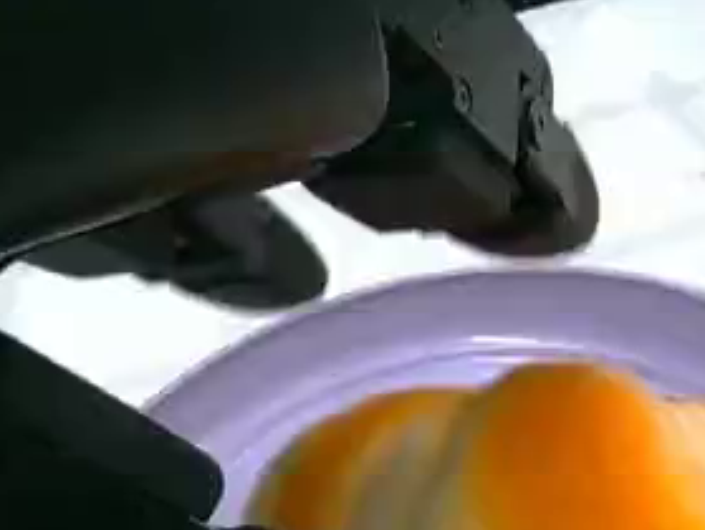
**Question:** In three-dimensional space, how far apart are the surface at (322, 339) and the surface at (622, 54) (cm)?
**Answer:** 23.1 cm

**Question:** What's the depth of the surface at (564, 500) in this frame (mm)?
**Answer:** 133 mm

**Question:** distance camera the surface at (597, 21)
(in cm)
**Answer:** 46.7 cm

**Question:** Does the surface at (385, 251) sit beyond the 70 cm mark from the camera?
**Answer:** No

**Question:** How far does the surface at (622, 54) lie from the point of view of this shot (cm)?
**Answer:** 43.3 cm

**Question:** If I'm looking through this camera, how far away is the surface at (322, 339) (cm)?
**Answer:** 27.1 cm

